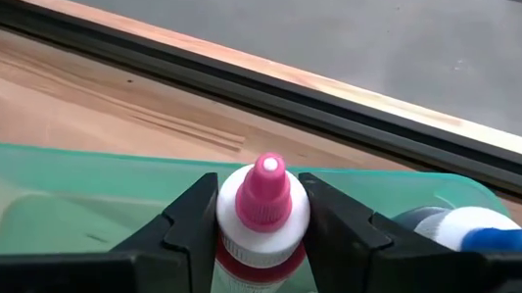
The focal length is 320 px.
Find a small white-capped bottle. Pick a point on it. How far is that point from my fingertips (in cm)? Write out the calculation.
Where the fingertips would meet: pixel (259, 186), depth ≈ 10.9 cm
Small white-capped bottle: pixel (262, 207), depth ≈ 7.9 cm
Ahead = object depth - fingertip depth = 7.9 - 10.9 = -3.0 cm
Right of the fingertips ≈ -0.2 cm
Down from the fingertips ≈ 0.0 cm
Straight-line distance = √(ahead² + right² + down²) = √((-3.0)² + (-0.2)² + 0.0²) = 3.0 cm
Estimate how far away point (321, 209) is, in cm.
8.0
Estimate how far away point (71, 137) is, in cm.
21.0
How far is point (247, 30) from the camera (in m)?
1.28
